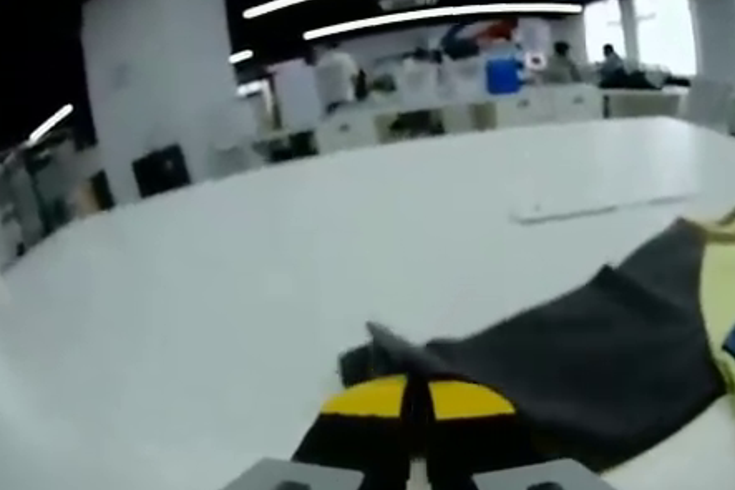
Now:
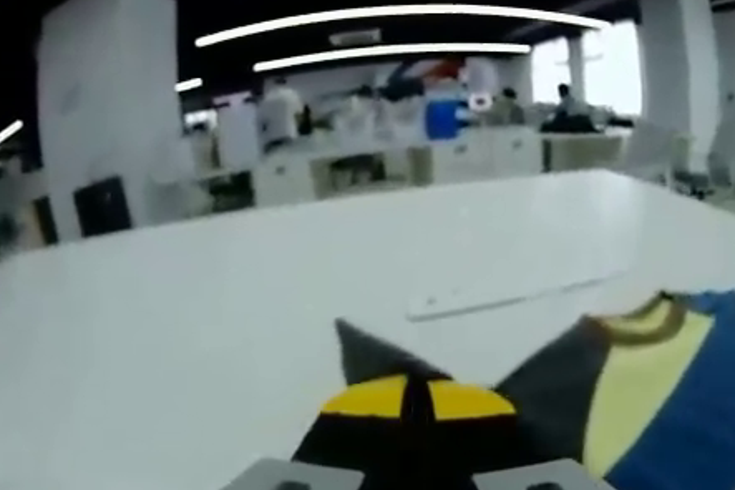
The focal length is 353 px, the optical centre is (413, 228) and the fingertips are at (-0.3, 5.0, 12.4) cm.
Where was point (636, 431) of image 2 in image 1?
out of view
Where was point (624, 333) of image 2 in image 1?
[716, 232]
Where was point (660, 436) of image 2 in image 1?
out of view
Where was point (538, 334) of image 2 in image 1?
[638, 234]
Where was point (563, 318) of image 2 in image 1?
[657, 222]
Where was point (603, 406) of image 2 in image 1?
[709, 285]
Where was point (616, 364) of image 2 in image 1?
[714, 255]
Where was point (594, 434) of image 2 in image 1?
[708, 305]
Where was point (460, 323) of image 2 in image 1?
[566, 225]
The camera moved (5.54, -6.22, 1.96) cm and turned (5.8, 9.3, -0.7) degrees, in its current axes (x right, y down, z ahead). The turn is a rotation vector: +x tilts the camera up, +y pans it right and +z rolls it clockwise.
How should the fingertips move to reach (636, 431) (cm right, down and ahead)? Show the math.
Match in image 1: out of view, so can't triangulate
Estimated depth ≈ 17.9 cm
Right of the camera ≈ 15.5 cm
Down from the camera ≈ 14.1 cm
From the fingertips = (right, down, depth) - fingertips = (15.5, 14.1, 17.9) - (-0.3, 5.0, 12.4) = (15.8, 9.1, 5.5) cm
Between the fingers? no
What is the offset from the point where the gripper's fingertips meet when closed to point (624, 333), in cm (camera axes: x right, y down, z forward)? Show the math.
Match in image 1: (716, 232)
Lens distortion: too large to triangulate
Estimated depth ≈ 28.3 cm
Right of the camera ≈ 20.1 cm
Down from the camera ≈ 10.0 cm
From the fingertips = (right, down, depth) - fingertips = (20.1, 10.0, 28.3) - (-0.3, 5.0, 12.4) = (20.4, 5.0, 15.9) cm
Between the fingers? no
